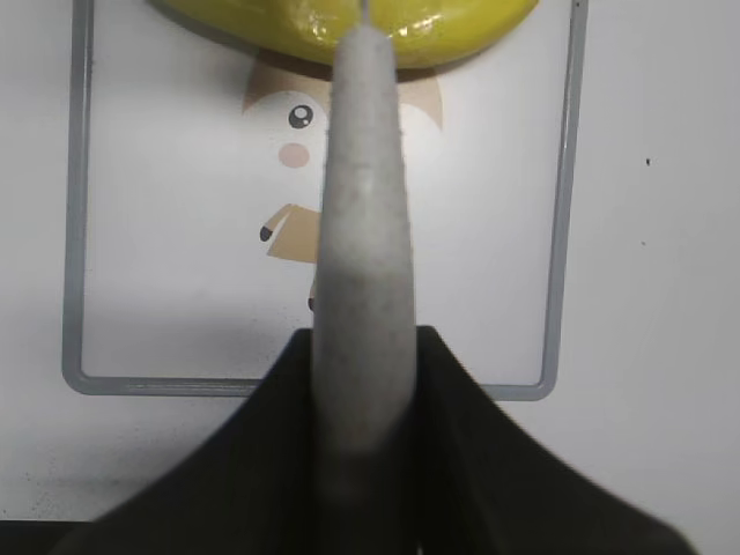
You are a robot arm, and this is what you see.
**Question:** Range to the spot at pixel <283, 24>? I need it in millimetres. Return JSON.
**Answer:** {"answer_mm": 220}

**Question:** What's the distance from my viewpoint to the spot at pixel <47, 443>? I need it in millimetres. Return JSON.
**Answer:** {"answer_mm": 255}

**Question:** Distance between the spot at pixel <428, 243> and the spot at pixel <202, 402> please
I need it in millimetres. Return JSON.
**Answer:** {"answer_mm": 127}

**Question:** How far are the spot at pixel <533, 376> and the spot at pixel <316, 487> from each other? I need it in millimetres. Return JSON.
**Answer:** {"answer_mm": 198}

**Question:** Find the distance between the spot at pixel <146, 149> and the camera. I need it in millimetres. Return JSON.
**Answer:** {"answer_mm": 246}

**Question:** Checking: how far is the spot at pixel <202, 402> from my camera right now? I need it in millimetres. Return JSON.
**Answer:** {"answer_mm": 262}

